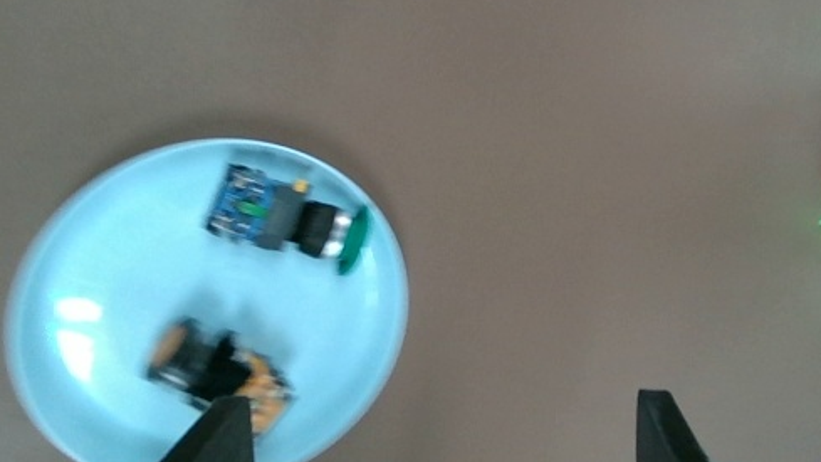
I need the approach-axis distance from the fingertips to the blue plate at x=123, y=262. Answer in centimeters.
15.7cm

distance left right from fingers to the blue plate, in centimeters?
left 17.2cm

